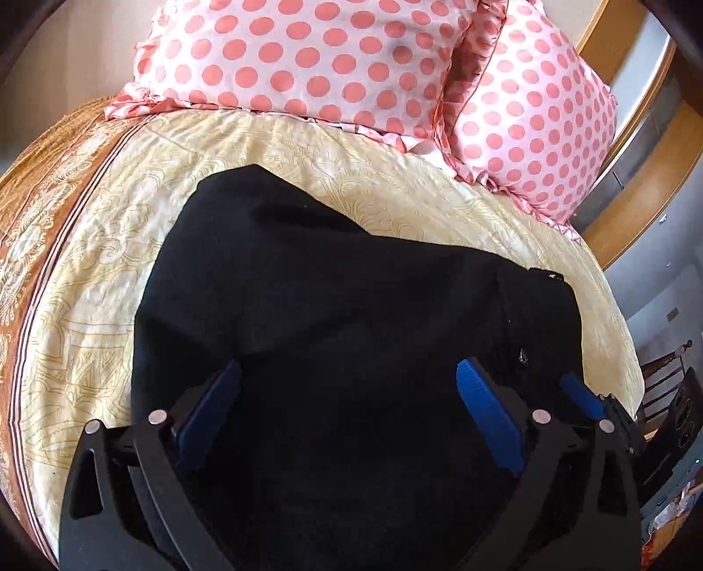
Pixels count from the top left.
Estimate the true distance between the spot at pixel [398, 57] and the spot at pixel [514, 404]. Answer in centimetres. 37.5 cm or so.
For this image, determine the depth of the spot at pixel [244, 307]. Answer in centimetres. It's 11.2 cm away.
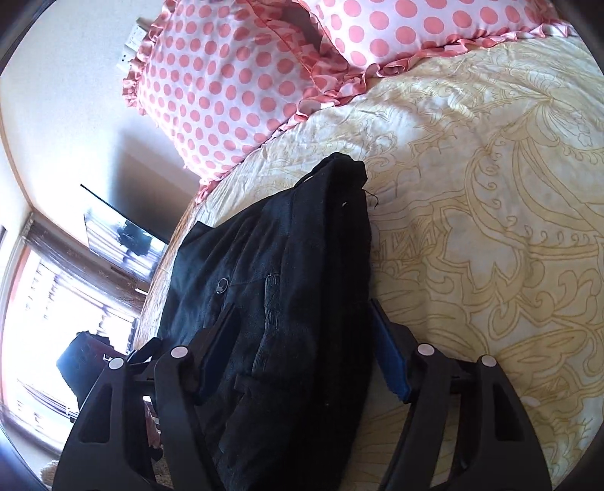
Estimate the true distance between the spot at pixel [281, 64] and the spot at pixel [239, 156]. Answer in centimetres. 21.9 cm or so.
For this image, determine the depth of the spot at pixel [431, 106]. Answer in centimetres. It's 15.8 cm away.
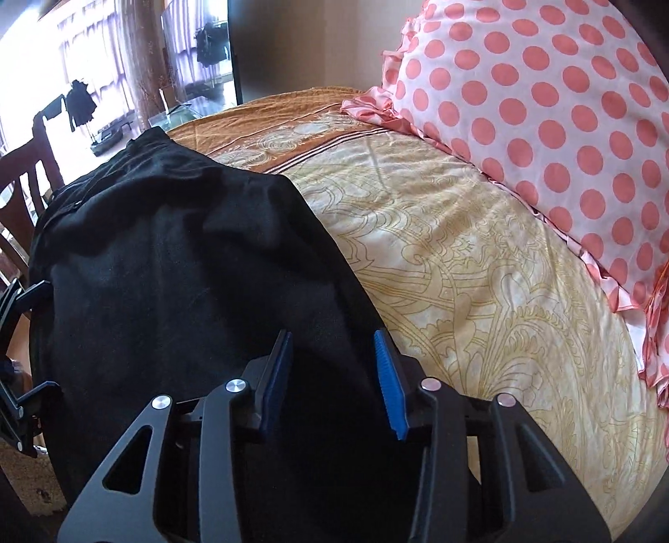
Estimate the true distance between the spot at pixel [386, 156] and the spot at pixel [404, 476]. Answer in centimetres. 26.1 cm or so.
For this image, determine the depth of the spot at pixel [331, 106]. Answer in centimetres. It's 33.0 cm away.
